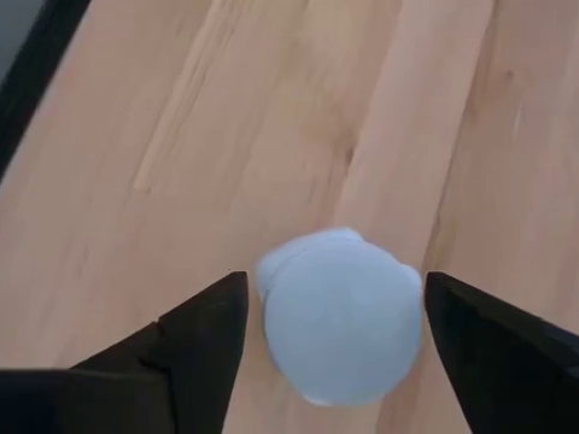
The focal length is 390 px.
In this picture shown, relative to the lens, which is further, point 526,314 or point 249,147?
point 249,147

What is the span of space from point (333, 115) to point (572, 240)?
0.129m

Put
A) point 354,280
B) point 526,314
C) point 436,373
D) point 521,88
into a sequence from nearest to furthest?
point 526,314, point 354,280, point 436,373, point 521,88

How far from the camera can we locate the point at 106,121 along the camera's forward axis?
0.618ft

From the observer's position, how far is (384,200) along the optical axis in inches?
7.19

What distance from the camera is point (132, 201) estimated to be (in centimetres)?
18.1

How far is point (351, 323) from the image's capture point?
0.322 ft

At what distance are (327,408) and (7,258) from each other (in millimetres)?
154

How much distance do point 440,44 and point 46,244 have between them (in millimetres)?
212

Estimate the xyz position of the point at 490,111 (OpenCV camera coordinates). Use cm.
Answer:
(10.1, -5.3, 19.2)

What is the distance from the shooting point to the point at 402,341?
0.103m

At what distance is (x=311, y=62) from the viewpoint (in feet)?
0.640

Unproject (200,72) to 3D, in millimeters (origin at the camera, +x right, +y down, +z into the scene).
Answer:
(-43, -70, 193)

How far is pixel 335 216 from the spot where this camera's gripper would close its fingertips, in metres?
0.075

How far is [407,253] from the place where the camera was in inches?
7.02

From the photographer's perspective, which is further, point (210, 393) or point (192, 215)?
point (192, 215)

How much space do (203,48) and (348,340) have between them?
0.161 m

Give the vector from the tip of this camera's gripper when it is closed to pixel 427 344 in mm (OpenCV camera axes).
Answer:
(47, 37, 62)

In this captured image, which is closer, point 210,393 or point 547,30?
point 210,393

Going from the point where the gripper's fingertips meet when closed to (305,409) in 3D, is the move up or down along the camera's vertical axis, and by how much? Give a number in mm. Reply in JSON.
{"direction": "down", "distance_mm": 63}

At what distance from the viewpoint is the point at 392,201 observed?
0.599ft

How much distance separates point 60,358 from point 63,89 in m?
0.124

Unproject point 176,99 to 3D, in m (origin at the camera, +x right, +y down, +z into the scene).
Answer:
(-0.054, -0.056, 0.191)

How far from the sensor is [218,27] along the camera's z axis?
0.198 metres

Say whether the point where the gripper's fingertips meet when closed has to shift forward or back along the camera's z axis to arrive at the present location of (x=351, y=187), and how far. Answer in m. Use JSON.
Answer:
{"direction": "forward", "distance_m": 0.075}

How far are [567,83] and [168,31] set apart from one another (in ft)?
0.672

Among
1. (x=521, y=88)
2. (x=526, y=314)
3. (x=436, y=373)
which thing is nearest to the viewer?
(x=526, y=314)
